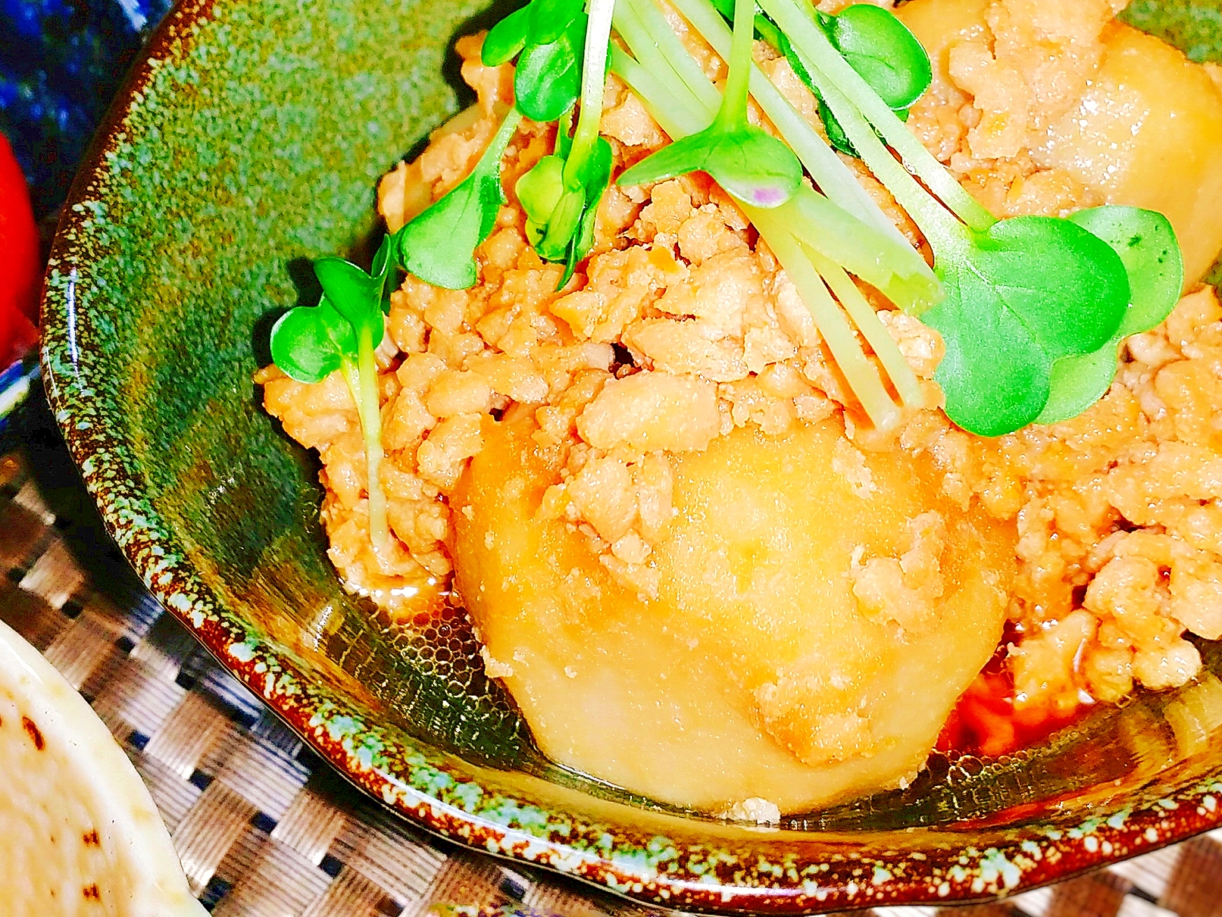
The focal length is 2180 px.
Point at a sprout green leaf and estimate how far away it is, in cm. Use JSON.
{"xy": [347, 353], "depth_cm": 21.2}
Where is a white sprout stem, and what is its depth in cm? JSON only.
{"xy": [795, 266], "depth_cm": 19.5}
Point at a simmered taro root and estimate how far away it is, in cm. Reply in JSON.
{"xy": [731, 609], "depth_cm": 19.1}
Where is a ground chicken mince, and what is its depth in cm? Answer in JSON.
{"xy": [778, 420], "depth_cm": 19.6}
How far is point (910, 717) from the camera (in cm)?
19.6
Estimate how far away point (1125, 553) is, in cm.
20.7
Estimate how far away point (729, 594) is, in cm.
19.1
